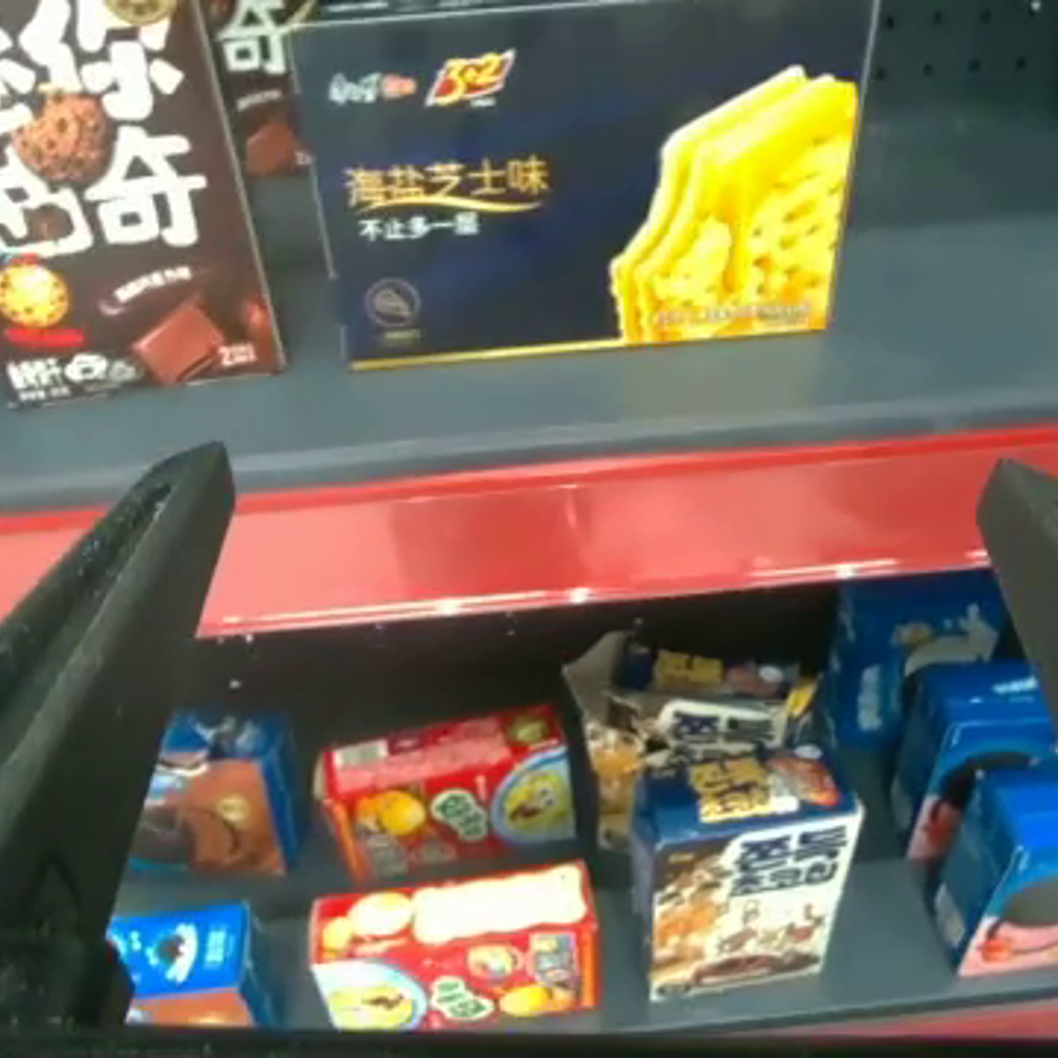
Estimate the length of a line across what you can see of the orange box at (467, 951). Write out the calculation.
Actual span ≈ 14.4 cm
Endpoints: (314, 973), (597, 933)
Span in pixels = √((597 − 314)² + (973 − 933)²) = 286 px
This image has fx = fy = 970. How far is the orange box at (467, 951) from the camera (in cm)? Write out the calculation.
Distance from the camera = focal length × actual span ÷ span in pixels = 970 × 14.4 ÷ 286 = 48.8 cm
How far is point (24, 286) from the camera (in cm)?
28.8
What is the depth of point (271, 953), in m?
0.56
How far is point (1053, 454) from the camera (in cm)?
28.7
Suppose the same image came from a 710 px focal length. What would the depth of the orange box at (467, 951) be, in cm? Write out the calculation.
Distance from the camera = focal length × actual span ÷ span in pixels = 710 × 14.4 ÷ 286 = 35.7 cm
